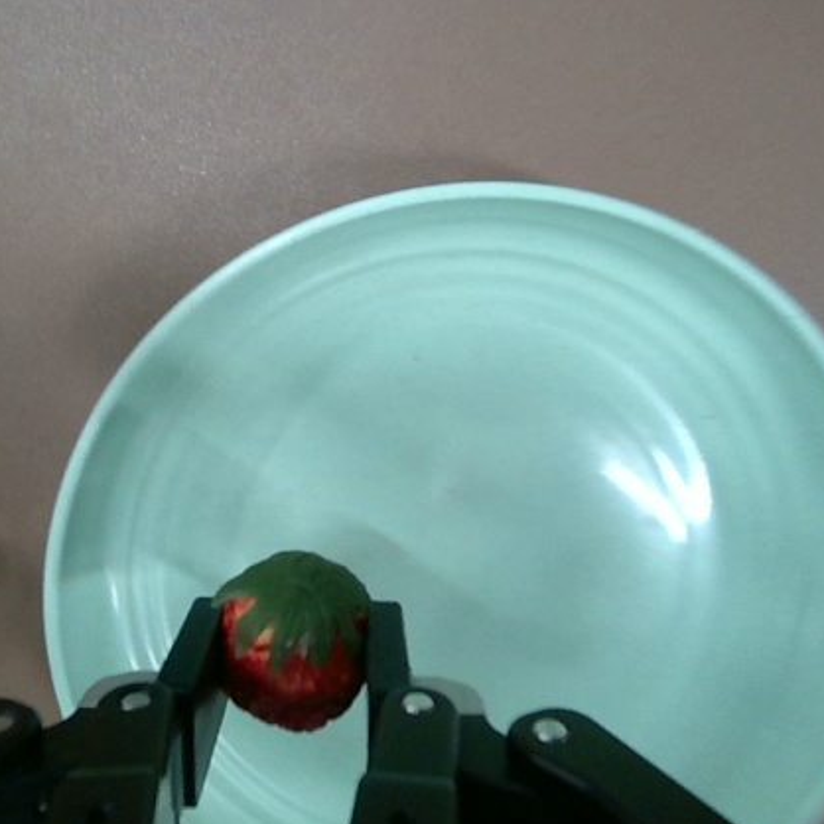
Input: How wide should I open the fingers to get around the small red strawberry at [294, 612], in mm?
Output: Looks like 27 mm.
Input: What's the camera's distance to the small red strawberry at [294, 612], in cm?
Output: Its depth is about 14 cm.
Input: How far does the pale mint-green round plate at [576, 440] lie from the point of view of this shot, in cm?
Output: Looks like 19 cm.
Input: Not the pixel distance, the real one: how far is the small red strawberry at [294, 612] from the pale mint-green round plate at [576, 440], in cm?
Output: Close to 9 cm.
